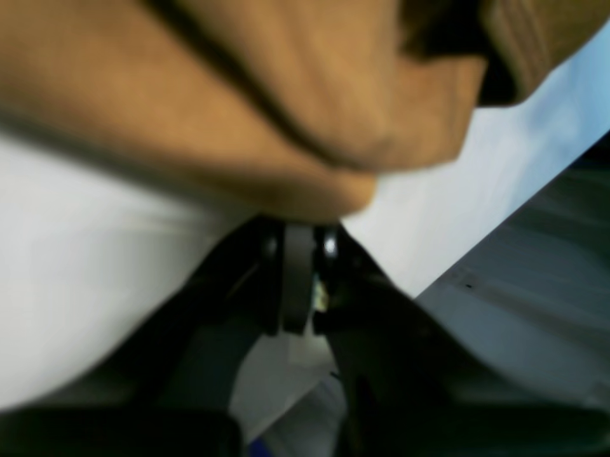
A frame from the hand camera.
How far does point column 91, row 235 sit from point column 325, row 231?
A) 63 mm B) 107 mm
-> A
How long would a straight line from point column 131, row 231 to point column 51, row 245 be?
A) 9 mm B) 4 mm C) 19 mm
-> C
What distance is point column 295, row 236 from the camera at?
A) 372 mm B) 92 mm C) 185 mm D) 46 mm
-> B
Report the depth value at point column 325, row 231.
A) 203 mm B) 432 mm C) 95 mm D) 920 mm
-> C
More than 40 mm between the camera and point column 51, row 245?
A) Yes B) No
-> A
What's the distance from my viewpoint to point column 89, row 254?
A) 20 mm B) 43 mm C) 200 mm D) 92 mm
-> D
Work out how far point column 91, row 235 is from the camera's viewpoint.
A) 91 mm B) 134 mm
-> A
What's the z-distance of point column 131, row 231 from the camera?
A) 96 mm B) 49 mm
-> A
